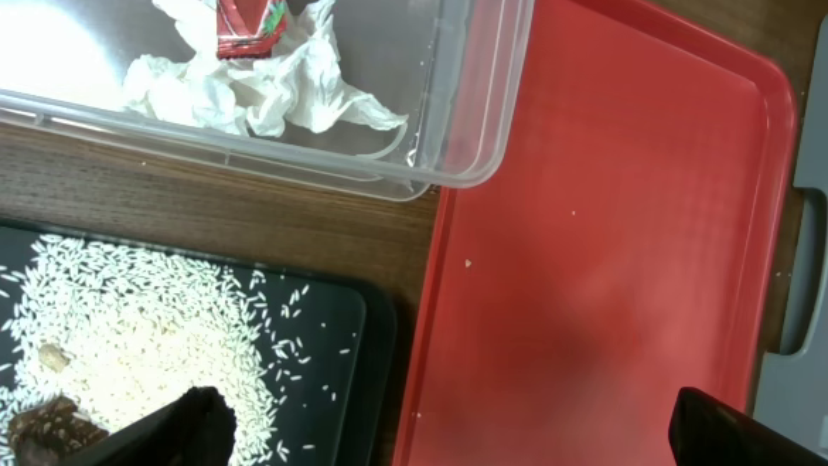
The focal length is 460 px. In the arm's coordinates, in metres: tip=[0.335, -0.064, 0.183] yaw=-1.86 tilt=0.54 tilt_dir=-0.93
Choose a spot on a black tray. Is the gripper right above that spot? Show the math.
Black tray: at (346, 305)
Going straight down, the gripper lands at: (343, 295)
Offset right in the picture ≈ 0.002 m
Offset up in the picture ≈ -0.006 m
Picture right, in the arm's axes = (cos(yaw), sin(yaw)) = (cos(-1.86), sin(-1.86)) = (-0.285, -0.958)
Picture up, in the arm's axes = (-sin(yaw), cos(yaw)) = (0.958, -0.285)
Move = offset right × picture right + offset up × picture up = 0.002 × (-0.285, -0.958) + (-0.006) × (0.958, -0.285) = (-0.006, 0.000) m
Target = tip + move = (0.335, -0.064) + (-0.006, 0.000) = (0.329, -0.064) m
Length of the move = √((-0.006)² + 0.000²) = 0.006 m
Lined up (within 0.02 m)? 0.006 < 0.02, so yes
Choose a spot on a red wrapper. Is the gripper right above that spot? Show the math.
Red wrapper: at (261, 14)
Going straight down, the gripper lands at: (343, 295)
Offset right in the picture ≈ -0.044 m
Offset up in the picture ≈ 0.135 m
Picture right, in the arm's axes = (cos(yaw), sin(yaw)) = (cos(-1.86), sin(-1.86)) = (-0.285, -0.958)
Picture up, in the arm's axes = (-sin(yaw), cos(yaw)) = (0.958, -0.285)
Move = offset right × picture right + offset up × picture up = -0.044 × (-0.285, -0.958) + 0.135 × (0.958, -0.285) = (0.142, 0.004) m
Target = tip + move = (0.335, -0.064) + (0.142, 0.004) = (0.477, -0.060) m
Length of the move = √(0.142² + 0.004²) = 0.142 m
Lined up (within 0.02 m)? 0.142 ≥ 0.02, so no
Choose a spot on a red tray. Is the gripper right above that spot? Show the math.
Red tray: at (595, 291)
Going straight down, the gripper lands at: (343, 295)
Offset right in the picture ≈ 0.182 m
Offset up in the picture ≈ -0.003 m
Picture right, in the arm's axes = (cos(yaw), sin(yaw)) = (cos(-1.86), sin(-1.86)) = (-0.285, -0.958)
Picture up, in the arm's axes = (-sin(yaw), cos(yaw)) = (0.958, -0.285)
Move = offset right × picture right + offset up × picture up = 0.182 × (-0.285, -0.958) + (-0.003) × (0.958, -0.285) = (-0.055, -0.174) m
Target = tip + move = (0.335, -0.064) + (-0.055, -0.174) = (0.280, -0.238) m
Length of the move = √((-0.055)² + (-0.174)²) = 0.182 m
Lined up (within 0.02 m)? 0.182 ≥ 0.02, so no
